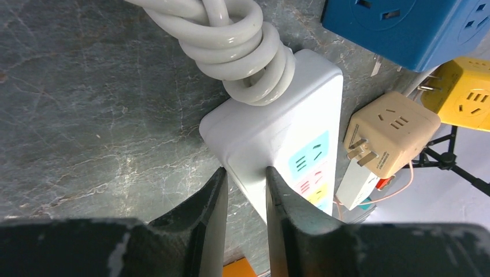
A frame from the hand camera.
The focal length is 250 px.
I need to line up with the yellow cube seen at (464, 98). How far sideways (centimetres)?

22 cm right.

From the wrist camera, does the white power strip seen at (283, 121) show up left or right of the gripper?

Right.

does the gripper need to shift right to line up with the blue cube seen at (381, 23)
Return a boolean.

True

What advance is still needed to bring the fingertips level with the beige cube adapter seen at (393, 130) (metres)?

0.06 m.

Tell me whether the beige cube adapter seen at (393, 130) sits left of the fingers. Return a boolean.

False

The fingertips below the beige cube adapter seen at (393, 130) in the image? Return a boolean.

True.

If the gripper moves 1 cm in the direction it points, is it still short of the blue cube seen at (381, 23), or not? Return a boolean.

True

